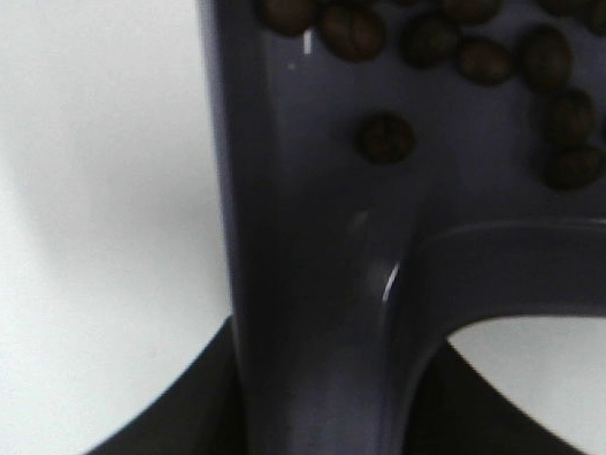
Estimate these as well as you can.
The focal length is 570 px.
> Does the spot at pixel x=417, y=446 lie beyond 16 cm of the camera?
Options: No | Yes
No
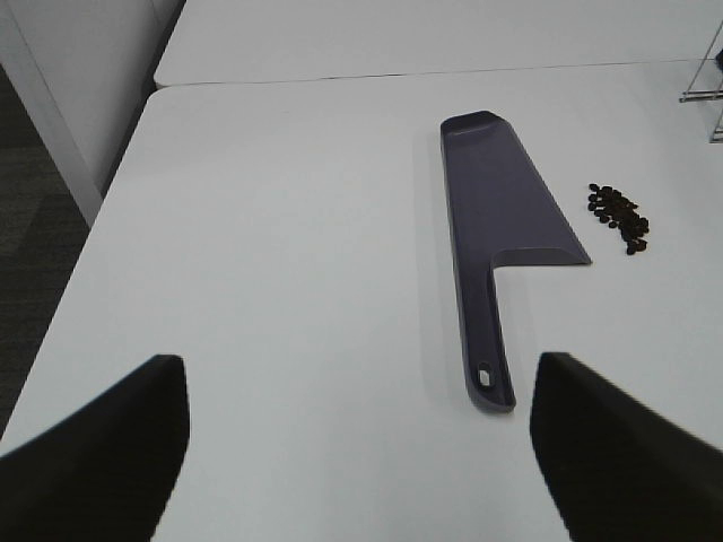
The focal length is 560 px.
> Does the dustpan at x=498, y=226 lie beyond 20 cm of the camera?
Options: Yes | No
Yes
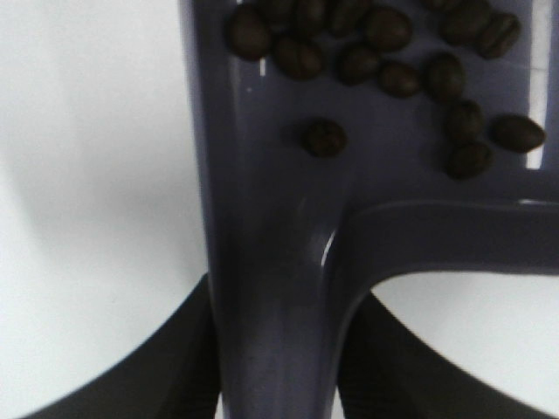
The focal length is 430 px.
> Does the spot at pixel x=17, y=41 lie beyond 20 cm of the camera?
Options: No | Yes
No
